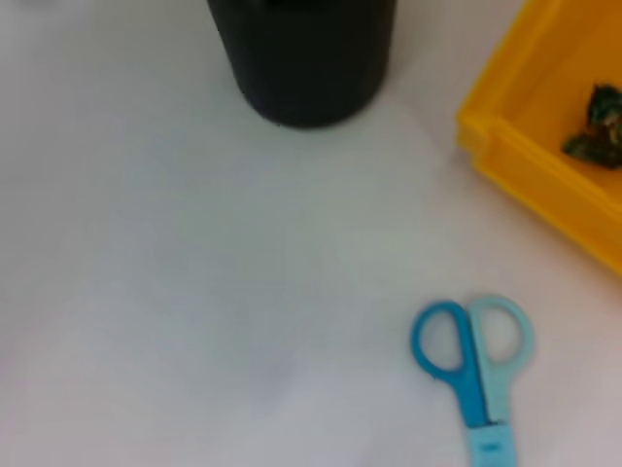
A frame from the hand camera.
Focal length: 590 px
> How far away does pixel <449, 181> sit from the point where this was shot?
Around 28.7 cm
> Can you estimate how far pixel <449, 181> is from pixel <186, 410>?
Around 16.3 cm
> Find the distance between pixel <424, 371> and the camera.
Around 26.5 cm
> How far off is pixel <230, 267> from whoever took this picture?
Around 28.1 cm
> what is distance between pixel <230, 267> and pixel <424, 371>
Around 10.2 cm
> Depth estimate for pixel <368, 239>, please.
Around 28.2 cm
